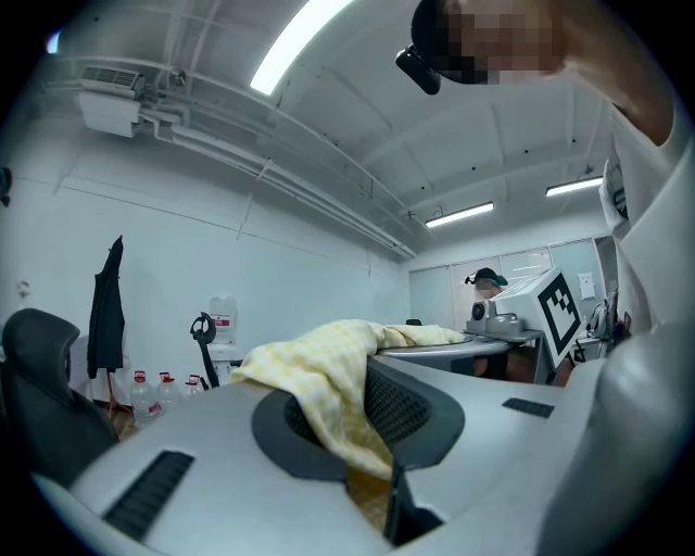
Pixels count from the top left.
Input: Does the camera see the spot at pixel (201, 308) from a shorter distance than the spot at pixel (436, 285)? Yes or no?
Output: Yes.
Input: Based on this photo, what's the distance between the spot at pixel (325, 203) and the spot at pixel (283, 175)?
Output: About 2.2 ft.
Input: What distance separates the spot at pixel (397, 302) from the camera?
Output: About 13.0 ft.
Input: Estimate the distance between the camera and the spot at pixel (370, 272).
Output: About 11.0 ft.
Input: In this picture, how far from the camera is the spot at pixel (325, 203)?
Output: About 6.9 ft.
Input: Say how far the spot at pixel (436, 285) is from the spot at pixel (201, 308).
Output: About 13.6 ft.
